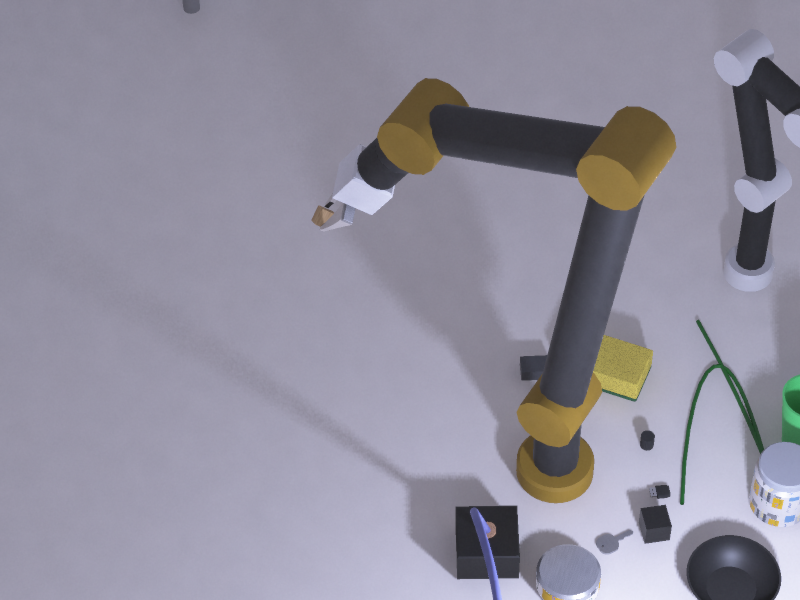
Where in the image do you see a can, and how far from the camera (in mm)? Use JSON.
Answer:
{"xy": [568, 574], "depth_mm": 2770}

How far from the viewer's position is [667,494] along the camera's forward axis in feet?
9.45

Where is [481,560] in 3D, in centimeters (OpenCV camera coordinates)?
(10.7, 34.1, 277.2)

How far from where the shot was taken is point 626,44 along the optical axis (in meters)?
3.44

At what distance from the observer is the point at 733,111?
3345 millimetres

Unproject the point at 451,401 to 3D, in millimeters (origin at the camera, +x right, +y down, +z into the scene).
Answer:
(73, 143, 2995)

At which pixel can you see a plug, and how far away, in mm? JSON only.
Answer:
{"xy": [660, 491], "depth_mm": 2883}

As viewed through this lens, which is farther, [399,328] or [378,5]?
[378,5]

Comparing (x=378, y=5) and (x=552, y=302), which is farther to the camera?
(x=378, y=5)

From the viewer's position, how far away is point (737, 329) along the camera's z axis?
306.8cm

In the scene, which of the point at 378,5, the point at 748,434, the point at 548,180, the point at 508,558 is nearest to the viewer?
the point at 508,558

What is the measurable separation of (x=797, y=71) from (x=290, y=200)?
2.782ft

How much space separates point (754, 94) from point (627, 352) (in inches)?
16.04

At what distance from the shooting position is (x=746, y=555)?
2806 millimetres

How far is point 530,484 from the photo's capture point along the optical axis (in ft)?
9.41

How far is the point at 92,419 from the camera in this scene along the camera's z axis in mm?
2985

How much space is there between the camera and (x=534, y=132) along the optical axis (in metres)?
2.43

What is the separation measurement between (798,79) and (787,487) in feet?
2.83

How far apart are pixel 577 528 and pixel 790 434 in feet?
1.05
